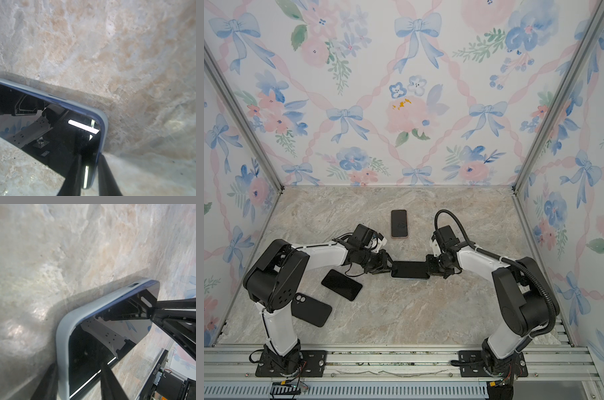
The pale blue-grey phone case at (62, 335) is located 29 millimetres from the end effector's fingertips.
